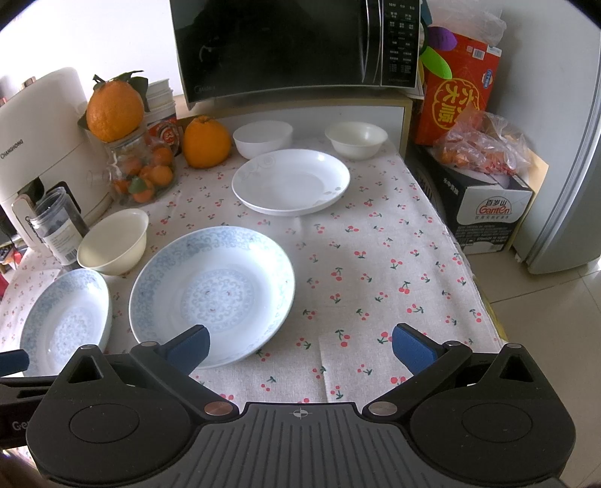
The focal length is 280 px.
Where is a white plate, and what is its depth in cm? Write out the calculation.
Location: (291, 180)
Edge pixels: (231, 182), (349, 182)
Size in the image = 349 − 231 = 118 px
True size ≈ 17.5 cm
Distance from the camera = focal length × true size ÷ size in the image = 280 × 17.5 ÷ 118 = 41.5 cm
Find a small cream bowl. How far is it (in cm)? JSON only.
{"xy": [355, 137], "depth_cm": 51.1}
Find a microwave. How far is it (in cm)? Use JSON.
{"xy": [296, 45], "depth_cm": 39.0}
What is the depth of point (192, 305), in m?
0.280
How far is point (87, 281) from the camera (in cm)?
29.5
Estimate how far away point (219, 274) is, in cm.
30.8
